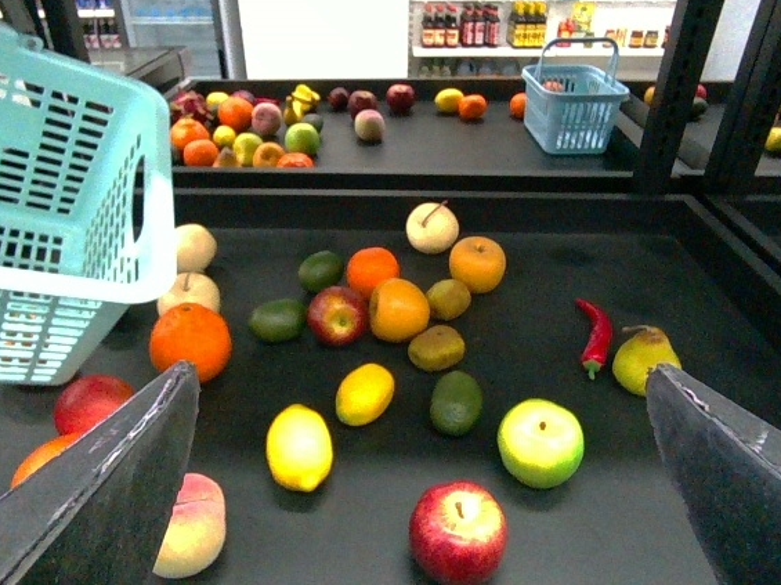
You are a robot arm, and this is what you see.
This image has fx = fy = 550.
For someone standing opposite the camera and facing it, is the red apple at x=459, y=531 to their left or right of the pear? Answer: Right
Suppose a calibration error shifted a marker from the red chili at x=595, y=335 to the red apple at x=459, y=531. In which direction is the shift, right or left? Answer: Left
